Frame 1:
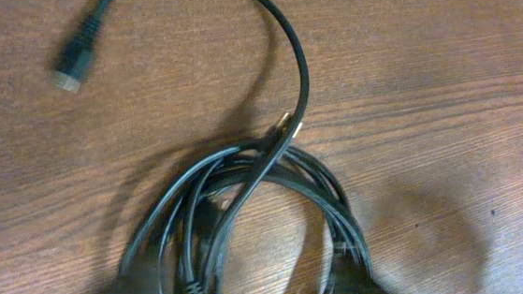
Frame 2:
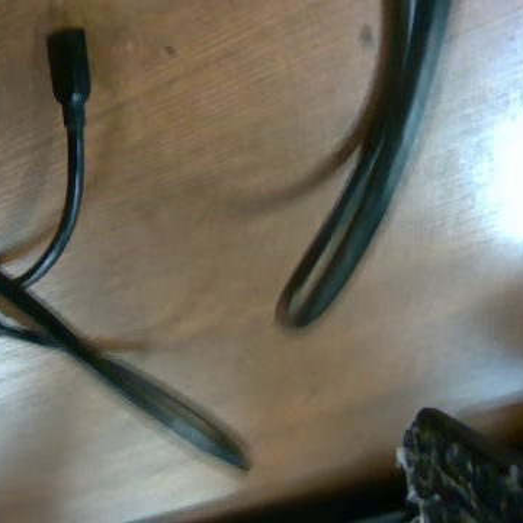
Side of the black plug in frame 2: left.
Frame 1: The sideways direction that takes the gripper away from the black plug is right.
